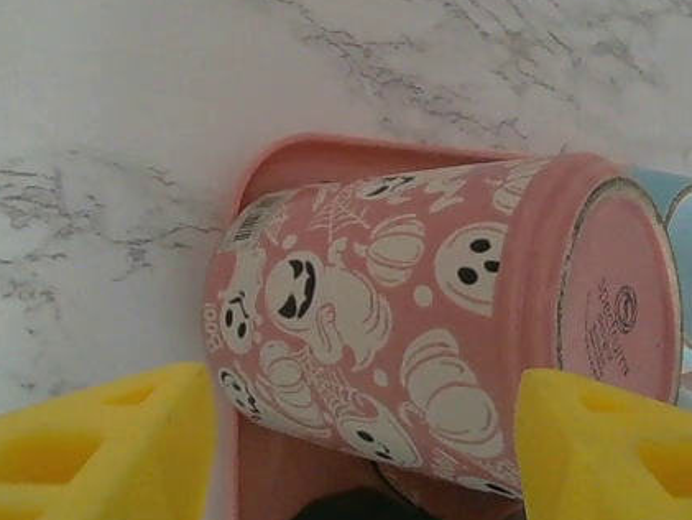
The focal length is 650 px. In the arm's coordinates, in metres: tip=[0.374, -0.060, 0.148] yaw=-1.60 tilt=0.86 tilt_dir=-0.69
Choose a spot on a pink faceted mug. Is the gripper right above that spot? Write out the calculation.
Pink faceted mug: at (380, 310)
Where the gripper would land: (122, 332)
Offset right in the picture ≈ 0.034 m
Offset up in the picture ≈ 0.011 m
Picture right, in the arm's axes = (cos(yaw), sin(yaw)) = (cos(-1.60), sin(-1.60)) = (-0.029, -1.000)
Picture up, in the arm's axes = (-sin(yaw), cos(yaw)) = (1.000, -0.029)
Move = offset right × picture right + offset up × picture up = 0.034 × (-0.029, -1.000) + 0.011 × (1.000, -0.029) = (0.010, -0.034) m
New position = tip + move = (0.374, -0.060) + (0.010, -0.034) = (0.384, -0.094) m
Distance to move = √(0.010² + (-0.034)²) = 0.035 m
Lined up (within 0.02 m)? 0.035 ≥ 0.02, so no
